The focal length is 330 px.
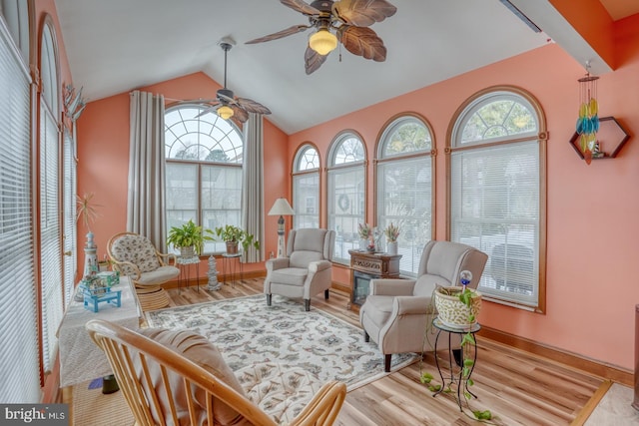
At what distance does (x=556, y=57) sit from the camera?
301cm

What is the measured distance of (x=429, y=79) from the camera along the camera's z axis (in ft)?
13.1

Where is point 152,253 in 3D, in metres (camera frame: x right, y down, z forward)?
(-2.53, 0.62, 4.96)

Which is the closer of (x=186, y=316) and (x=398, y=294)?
(x=398, y=294)

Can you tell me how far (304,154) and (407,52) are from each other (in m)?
3.10

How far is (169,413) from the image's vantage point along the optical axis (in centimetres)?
105

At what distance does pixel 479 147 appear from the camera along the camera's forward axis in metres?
3.61

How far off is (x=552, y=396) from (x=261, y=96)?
18.1ft

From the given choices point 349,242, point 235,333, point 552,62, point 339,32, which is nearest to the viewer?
point 339,32

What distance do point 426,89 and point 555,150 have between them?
1688 millimetres

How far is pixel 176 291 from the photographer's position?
5.38 m

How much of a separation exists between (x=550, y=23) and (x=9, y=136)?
2998mm

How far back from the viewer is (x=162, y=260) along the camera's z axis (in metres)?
5.10

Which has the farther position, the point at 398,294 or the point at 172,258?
the point at 172,258

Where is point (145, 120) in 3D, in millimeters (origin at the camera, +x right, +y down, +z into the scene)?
(-2758, -1470, 5195)

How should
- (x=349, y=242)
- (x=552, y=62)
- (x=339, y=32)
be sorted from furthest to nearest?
(x=349, y=242), (x=552, y=62), (x=339, y=32)

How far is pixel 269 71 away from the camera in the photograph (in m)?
4.92

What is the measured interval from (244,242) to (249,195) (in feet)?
3.13

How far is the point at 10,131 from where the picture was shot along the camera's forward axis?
151cm

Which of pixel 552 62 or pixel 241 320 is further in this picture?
pixel 241 320

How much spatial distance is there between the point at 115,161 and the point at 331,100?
11.5 ft

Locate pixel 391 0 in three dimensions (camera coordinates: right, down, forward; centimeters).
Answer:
(70, -207, 319)

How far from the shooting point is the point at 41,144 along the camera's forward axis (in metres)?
2.15
